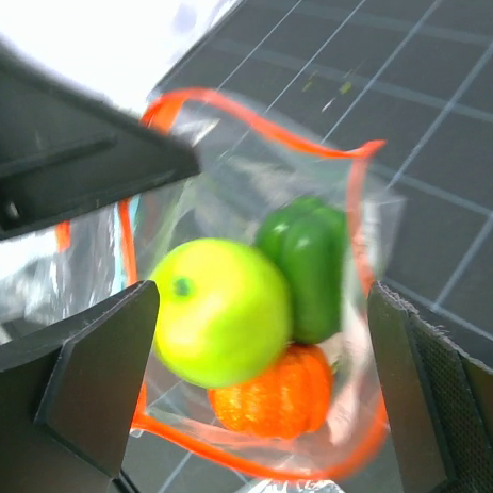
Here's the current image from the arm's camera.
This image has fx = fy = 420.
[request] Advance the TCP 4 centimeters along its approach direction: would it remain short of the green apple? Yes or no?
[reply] no
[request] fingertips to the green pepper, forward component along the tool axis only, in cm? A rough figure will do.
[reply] Still 7 centimeters.
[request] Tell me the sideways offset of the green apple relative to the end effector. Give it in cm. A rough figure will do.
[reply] It comes to 2 centimeters to the left.
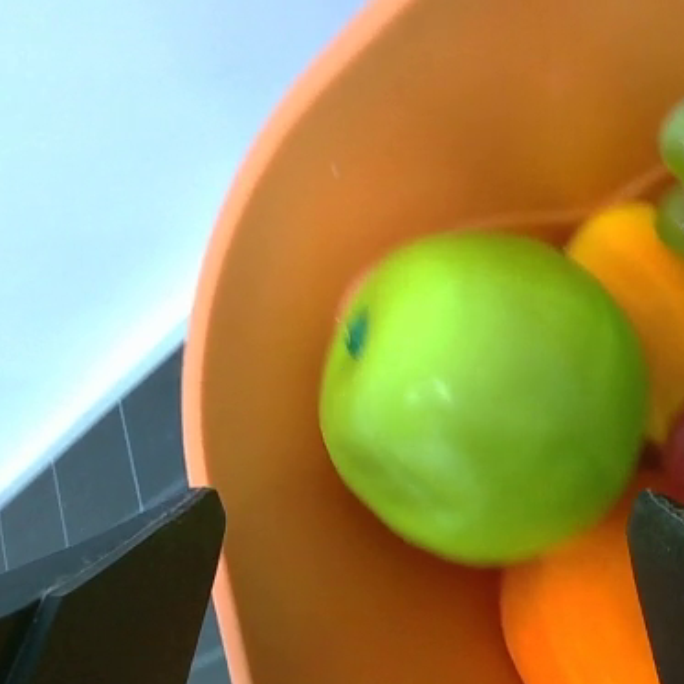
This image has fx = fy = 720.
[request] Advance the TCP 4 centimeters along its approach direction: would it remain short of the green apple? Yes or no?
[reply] no
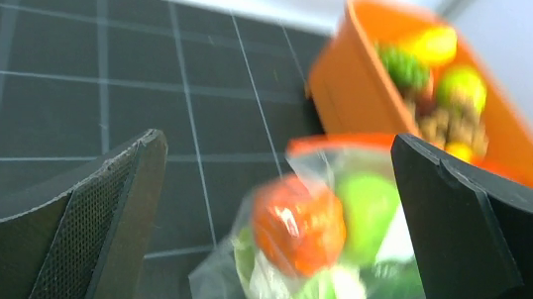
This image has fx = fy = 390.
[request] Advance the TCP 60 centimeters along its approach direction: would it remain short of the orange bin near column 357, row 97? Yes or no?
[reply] no
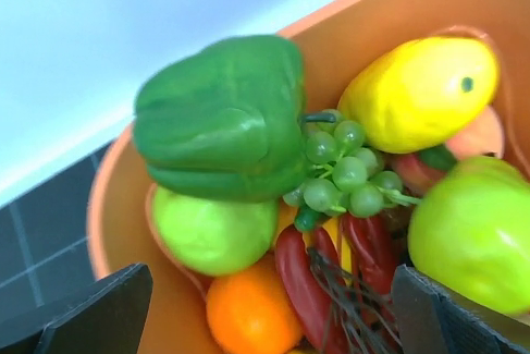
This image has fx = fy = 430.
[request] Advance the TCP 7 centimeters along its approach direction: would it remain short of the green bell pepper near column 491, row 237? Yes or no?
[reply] no
